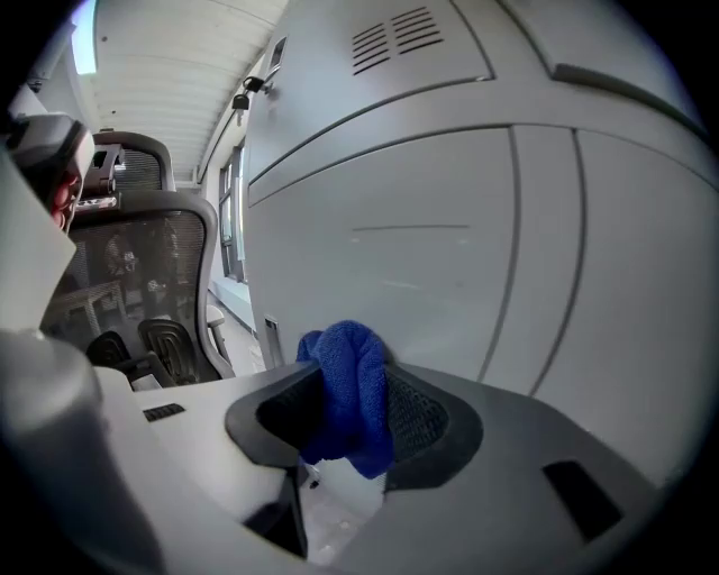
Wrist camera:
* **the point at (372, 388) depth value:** 8.5 centimeters
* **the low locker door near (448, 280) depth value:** 7.3 centimeters
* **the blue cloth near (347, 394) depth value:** 8.3 centimeters
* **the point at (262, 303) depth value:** 20.5 centimeters
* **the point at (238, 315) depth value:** 186.2 centimeters
